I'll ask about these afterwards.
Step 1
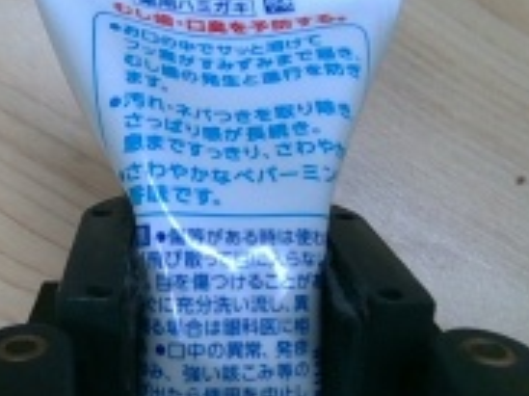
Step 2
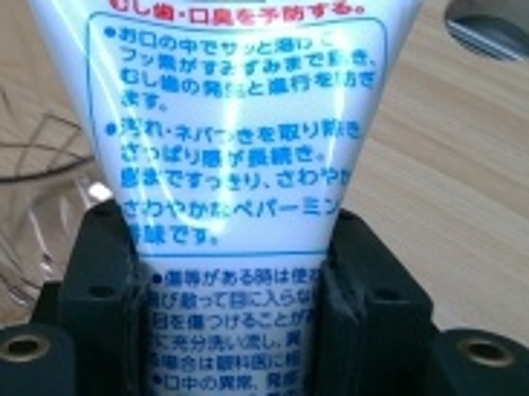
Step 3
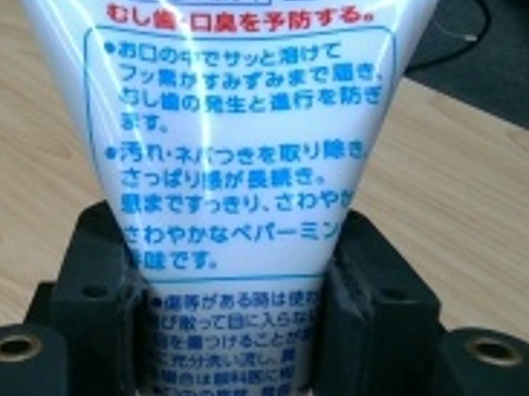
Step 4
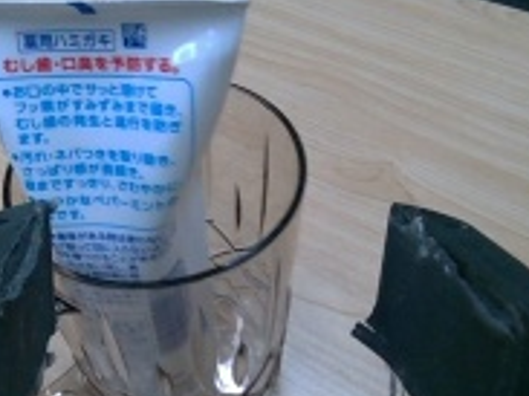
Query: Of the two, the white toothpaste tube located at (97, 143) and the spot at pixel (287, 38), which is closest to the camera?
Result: the white toothpaste tube located at (97, 143)
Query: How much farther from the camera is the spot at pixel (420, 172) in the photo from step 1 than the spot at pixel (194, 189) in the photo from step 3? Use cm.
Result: 6.1 cm
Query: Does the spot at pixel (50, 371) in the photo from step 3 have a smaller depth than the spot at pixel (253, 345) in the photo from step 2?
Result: yes
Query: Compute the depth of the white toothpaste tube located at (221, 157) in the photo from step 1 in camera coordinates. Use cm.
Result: 8.1 cm
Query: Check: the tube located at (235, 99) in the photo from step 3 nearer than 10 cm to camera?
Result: yes
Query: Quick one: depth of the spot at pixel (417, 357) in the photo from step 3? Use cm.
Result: 7.8 cm
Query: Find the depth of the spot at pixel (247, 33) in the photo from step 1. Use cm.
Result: 8.5 cm
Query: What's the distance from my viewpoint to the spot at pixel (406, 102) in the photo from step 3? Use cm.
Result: 38.0 cm
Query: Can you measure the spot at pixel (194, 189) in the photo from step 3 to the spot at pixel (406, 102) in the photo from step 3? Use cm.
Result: 31.4 cm
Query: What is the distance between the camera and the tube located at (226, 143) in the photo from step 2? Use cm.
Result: 8.4 cm
